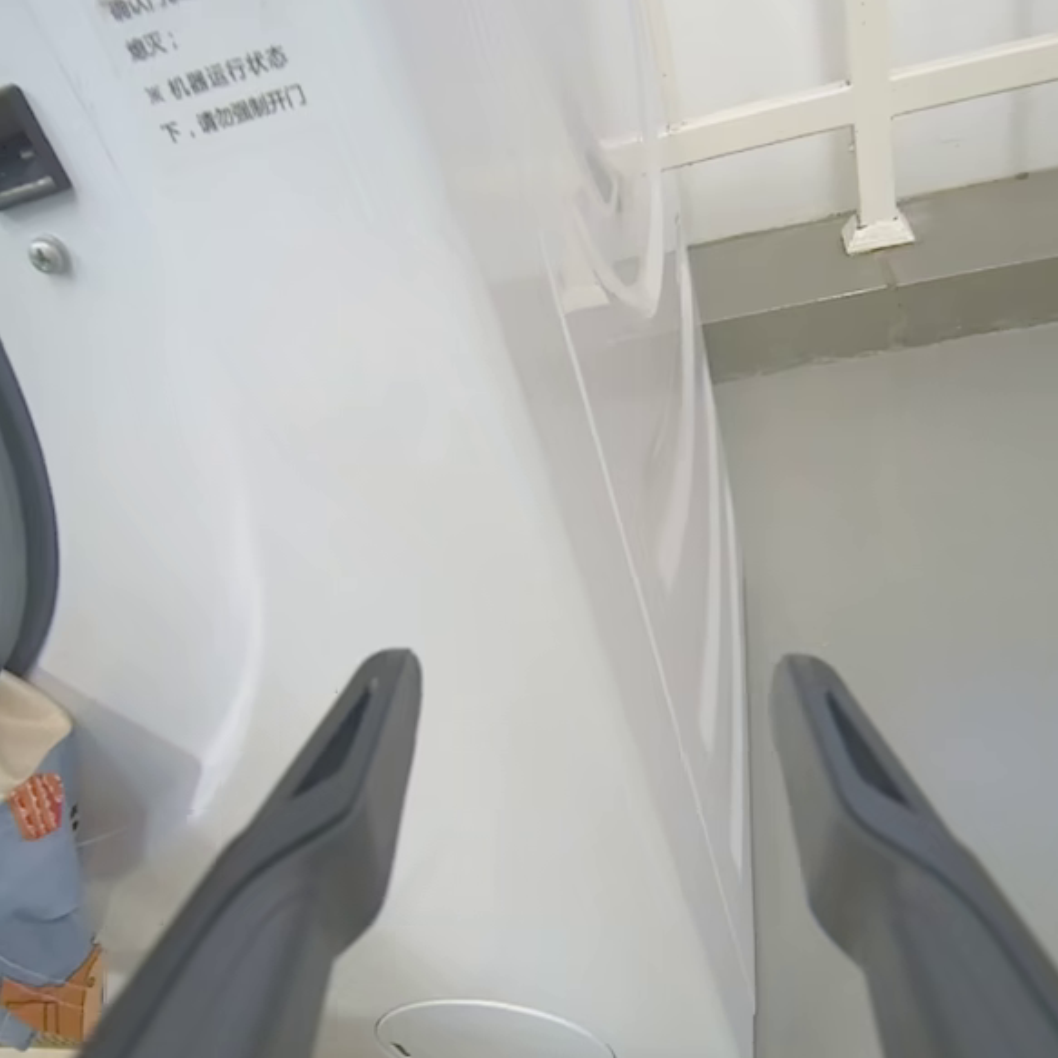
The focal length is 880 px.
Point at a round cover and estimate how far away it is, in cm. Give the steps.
Location: (496, 1044)
Opposite edges: (379, 1042), (615, 1054)
Size in pixels = √((615 - 379)² + (1054 - 1042)²) = 236 px
Real size ≈ 10.3 cm
Depth = focal length × real size / size in pixels = 880 × 10.3 / 236 = 38.4 cm
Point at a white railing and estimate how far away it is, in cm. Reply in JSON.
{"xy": [861, 60], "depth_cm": 77.2}
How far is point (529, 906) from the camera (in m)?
0.29
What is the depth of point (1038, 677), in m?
0.53
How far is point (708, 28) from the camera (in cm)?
78.4
